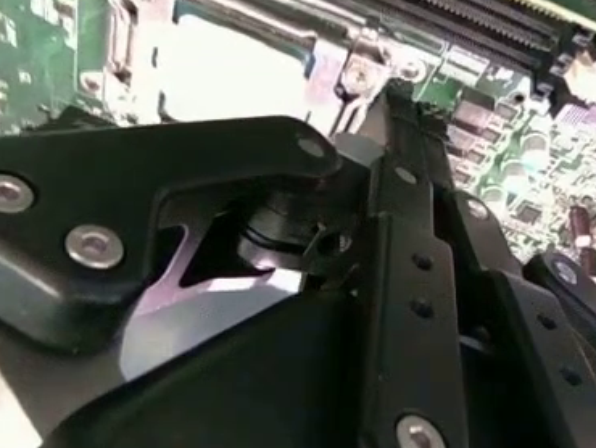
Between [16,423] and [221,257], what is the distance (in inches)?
1.83

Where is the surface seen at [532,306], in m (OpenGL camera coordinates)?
(0.034, -0.012, -0.092)

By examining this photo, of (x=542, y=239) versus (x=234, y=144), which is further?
(x=542, y=239)

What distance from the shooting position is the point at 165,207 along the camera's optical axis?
88 millimetres

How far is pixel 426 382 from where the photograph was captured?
7.0 cm

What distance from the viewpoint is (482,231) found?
117 millimetres

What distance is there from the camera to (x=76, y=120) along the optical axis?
0.762 feet

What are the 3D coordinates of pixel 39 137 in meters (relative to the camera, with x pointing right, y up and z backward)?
(-0.034, 0.011, -0.085)

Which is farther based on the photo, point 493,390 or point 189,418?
point 493,390

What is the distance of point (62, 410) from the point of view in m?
0.069

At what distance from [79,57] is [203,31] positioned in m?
0.055

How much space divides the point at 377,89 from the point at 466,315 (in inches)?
3.88

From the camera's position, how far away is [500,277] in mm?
97

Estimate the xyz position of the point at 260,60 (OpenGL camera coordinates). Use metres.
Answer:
(-0.011, 0.047, -0.184)

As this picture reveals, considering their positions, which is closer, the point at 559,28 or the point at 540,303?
the point at 540,303

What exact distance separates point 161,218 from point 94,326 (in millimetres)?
21

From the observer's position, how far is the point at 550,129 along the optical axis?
0.183m

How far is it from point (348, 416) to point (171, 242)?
0.043m

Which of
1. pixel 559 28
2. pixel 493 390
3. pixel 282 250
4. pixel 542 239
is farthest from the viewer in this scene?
pixel 542 239

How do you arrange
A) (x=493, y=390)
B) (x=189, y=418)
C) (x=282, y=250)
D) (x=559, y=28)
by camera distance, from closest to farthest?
(x=189, y=418)
(x=493, y=390)
(x=282, y=250)
(x=559, y=28)

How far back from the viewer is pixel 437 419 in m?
0.066

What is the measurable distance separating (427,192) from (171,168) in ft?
0.169

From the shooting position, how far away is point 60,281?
6.9 centimetres
